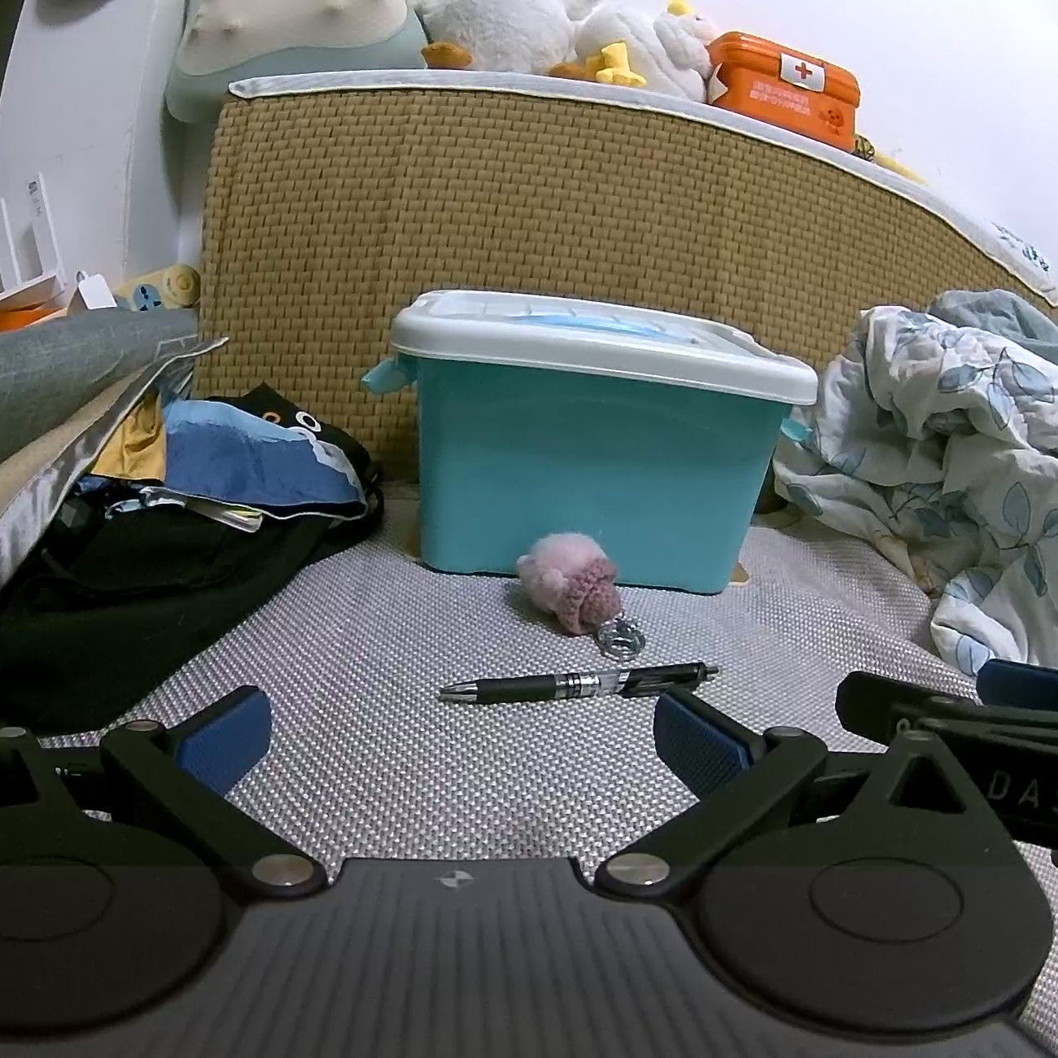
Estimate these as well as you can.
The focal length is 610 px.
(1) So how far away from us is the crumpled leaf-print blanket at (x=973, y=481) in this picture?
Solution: 32.9 centimetres.
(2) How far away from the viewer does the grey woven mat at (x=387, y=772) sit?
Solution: 22.9 centimetres.
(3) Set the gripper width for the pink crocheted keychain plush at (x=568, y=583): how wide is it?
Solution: 4.3 centimetres.
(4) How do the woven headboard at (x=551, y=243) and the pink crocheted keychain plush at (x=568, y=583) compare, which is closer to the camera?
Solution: The pink crocheted keychain plush.
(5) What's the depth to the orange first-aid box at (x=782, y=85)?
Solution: 48.5 centimetres.
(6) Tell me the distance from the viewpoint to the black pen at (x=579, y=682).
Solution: 27.9 centimetres.
